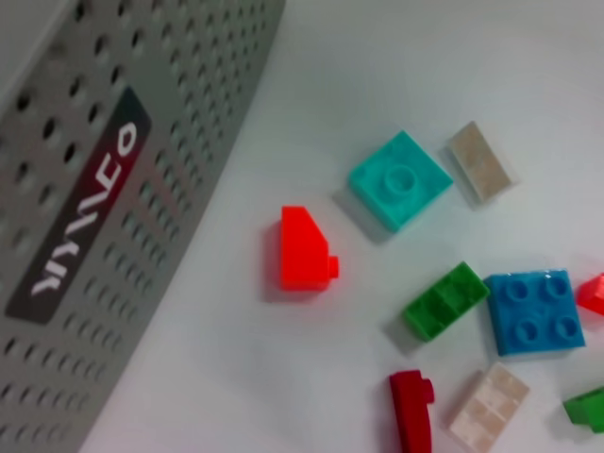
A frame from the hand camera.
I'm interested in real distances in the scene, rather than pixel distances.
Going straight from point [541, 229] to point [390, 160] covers 7.0 cm.
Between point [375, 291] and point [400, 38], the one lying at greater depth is point [400, 38].
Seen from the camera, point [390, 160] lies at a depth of 24.5 cm.
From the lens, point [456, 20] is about 27.4 cm away.
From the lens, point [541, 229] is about 24.5 cm away.
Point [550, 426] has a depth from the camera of 22.1 cm.
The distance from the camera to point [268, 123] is 25.6 cm.
